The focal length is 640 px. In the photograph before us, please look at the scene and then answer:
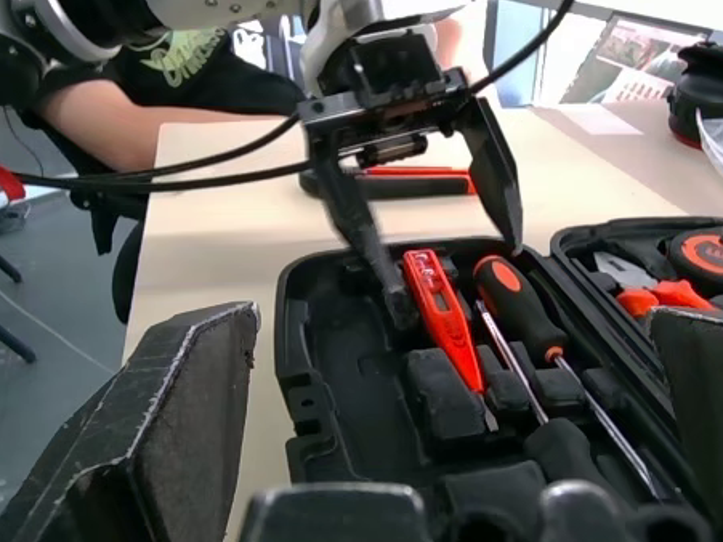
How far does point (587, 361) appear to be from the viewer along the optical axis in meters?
0.264

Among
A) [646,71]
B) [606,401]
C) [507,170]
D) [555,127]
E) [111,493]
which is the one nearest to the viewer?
[111,493]

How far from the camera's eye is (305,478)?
0.206 meters

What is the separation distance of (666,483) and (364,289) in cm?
17.0

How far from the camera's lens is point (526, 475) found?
202 mm

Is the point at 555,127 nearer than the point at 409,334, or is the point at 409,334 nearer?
the point at 409,334

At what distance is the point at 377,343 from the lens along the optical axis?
0.962ft

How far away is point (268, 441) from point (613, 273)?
19.6 cm

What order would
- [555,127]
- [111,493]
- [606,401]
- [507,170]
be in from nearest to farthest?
1. [111,493]
2. [606,401]
3. [507,170]
4. [555,127]

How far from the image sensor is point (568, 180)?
1.679ft

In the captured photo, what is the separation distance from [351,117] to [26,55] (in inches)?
6.25

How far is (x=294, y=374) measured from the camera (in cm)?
24.5

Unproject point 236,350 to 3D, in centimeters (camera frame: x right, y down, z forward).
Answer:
(-1.8, 1.1, 9.4)

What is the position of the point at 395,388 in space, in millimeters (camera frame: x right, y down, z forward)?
(15, 49, 266)

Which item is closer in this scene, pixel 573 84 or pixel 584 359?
pixel 584 359

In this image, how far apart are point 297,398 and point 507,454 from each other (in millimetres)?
80

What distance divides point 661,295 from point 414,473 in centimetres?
15.9

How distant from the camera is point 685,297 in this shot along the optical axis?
290 mm

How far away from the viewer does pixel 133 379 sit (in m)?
0.070

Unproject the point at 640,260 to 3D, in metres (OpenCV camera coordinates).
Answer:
(0.153, -0.006, 0.336)

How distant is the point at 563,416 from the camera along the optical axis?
0.783 ft

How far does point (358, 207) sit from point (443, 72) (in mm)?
70

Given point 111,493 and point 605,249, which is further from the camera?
point 605,249
